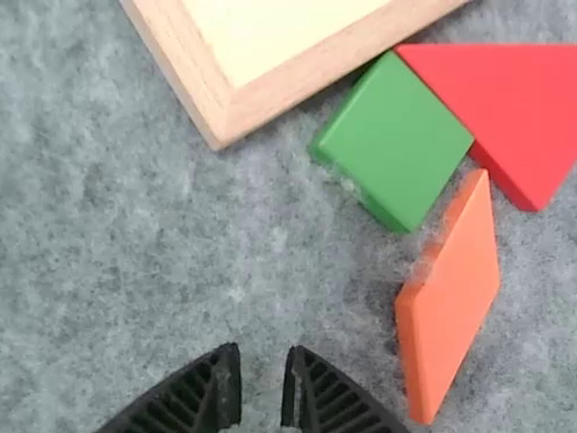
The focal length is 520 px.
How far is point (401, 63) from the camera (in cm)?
13.4
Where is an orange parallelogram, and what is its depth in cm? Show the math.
Pixel: (447, 296)
Opposite edges: (410, 274), (486, 313)
Apparent size = √((486 − 410)² + (313 − 274)²) = 85 px
Real size ≈ 2.5 cm
Distance = focal length × real size ÷ apparent size = 520 × 2.5 ÷ 85 = 15.3 cm
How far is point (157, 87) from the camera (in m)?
0.120
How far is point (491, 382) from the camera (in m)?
0.157
